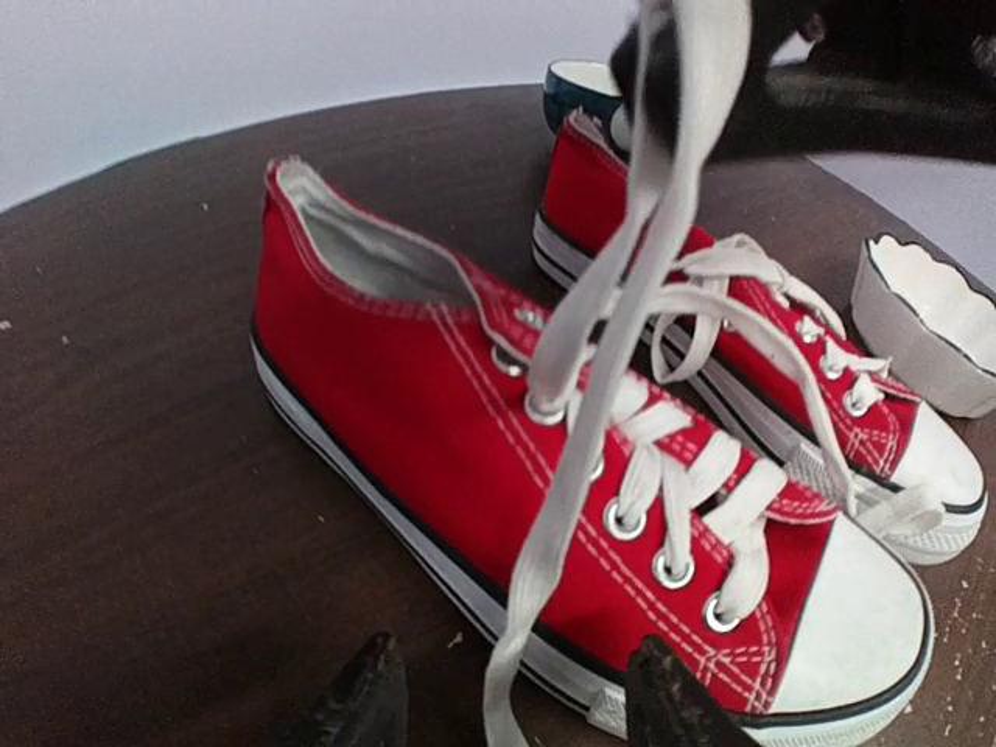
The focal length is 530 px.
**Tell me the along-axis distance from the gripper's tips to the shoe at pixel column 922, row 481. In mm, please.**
Close to 54 mm.

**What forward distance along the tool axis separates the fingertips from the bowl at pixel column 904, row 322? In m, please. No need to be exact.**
Around 0.16 m forward.

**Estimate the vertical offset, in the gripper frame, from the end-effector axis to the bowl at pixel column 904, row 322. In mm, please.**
Go 27 mm up.

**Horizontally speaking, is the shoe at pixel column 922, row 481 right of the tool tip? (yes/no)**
yes

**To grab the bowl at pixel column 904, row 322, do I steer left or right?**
Should be right.

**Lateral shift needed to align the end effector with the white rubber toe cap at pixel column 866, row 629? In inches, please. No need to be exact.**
3 in right.

